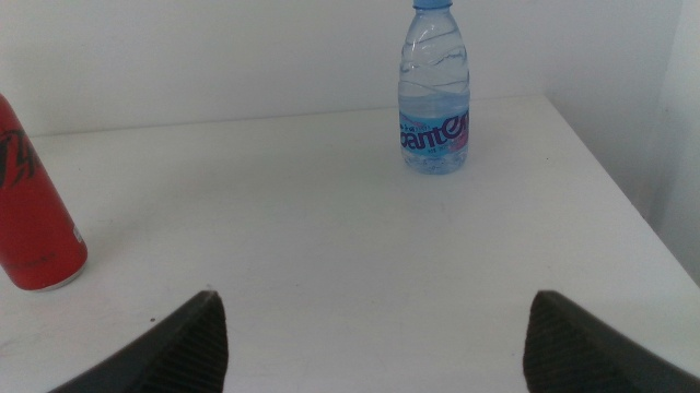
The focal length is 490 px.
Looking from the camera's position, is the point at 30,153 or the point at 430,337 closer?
the point at 430,337

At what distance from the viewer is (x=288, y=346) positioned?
0.309 m

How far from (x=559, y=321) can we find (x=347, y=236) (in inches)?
11.96

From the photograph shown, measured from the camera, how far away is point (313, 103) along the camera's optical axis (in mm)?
620

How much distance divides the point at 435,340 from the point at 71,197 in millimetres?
395

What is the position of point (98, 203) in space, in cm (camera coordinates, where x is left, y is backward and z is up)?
(23.8, -48.5, -0.5)

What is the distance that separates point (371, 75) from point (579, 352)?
538mm

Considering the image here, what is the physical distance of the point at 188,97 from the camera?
2.032ft

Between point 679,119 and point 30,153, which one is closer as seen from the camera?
point 30,153

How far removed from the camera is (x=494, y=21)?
565 millimetres

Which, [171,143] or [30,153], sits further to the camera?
[171,143]

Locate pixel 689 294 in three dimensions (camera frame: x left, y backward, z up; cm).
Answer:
(-22.1, -31.5, -6.1)

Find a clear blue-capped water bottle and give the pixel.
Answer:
(436, 92)

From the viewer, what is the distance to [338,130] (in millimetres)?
580

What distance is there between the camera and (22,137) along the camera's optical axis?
34.6 centimetres

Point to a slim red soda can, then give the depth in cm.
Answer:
(33,213), 35.3 cm

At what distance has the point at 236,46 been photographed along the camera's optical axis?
58.4cm

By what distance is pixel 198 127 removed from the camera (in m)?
0.624

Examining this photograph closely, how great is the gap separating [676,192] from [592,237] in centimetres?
31.1
